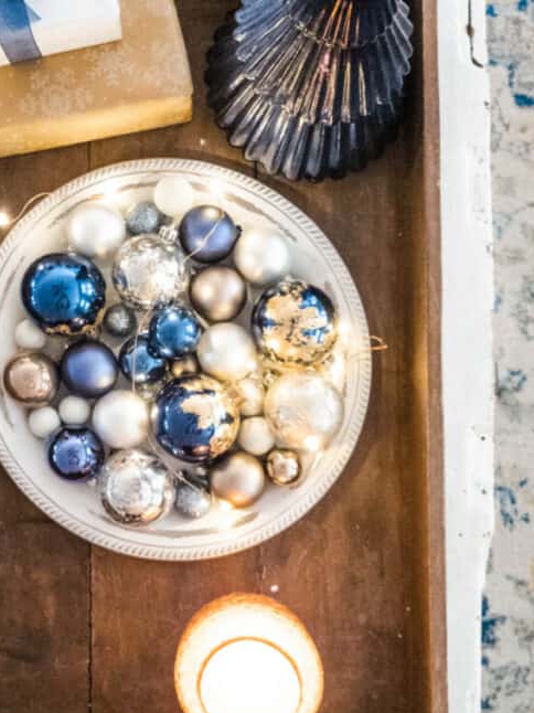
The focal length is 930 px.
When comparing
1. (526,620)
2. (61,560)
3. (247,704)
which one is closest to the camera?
(247,704)

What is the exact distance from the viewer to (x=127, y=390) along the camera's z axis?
77 cm

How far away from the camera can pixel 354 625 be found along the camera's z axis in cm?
83

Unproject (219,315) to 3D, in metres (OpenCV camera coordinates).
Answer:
(-0.04, -0.03, 0.76)

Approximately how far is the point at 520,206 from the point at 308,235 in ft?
1.66

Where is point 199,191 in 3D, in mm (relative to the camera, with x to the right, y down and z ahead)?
(-59, -142, 800)

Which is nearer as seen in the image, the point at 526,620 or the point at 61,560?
the point at 61,560

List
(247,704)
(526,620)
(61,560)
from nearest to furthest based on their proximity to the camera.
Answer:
(247,704) → (61,560) → (526,620)

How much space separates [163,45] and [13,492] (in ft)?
1.32

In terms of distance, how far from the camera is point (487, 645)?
1204 mm

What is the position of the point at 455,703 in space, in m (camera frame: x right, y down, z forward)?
(0.17, 0.31, 0.85)

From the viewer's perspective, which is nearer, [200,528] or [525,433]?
[200,528]

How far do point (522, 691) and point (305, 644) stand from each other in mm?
624

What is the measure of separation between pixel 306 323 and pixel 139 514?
0.20m

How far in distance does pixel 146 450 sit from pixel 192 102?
0.31m

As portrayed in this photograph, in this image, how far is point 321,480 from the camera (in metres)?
0.79

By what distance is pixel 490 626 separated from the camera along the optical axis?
1200mm

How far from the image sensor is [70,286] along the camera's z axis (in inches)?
28.9

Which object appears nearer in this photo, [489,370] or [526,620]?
[489,370]

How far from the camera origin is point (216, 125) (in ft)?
2.73

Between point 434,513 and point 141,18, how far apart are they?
18.5 inches

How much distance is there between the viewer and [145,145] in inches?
32.7

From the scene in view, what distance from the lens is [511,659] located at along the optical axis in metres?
1.20
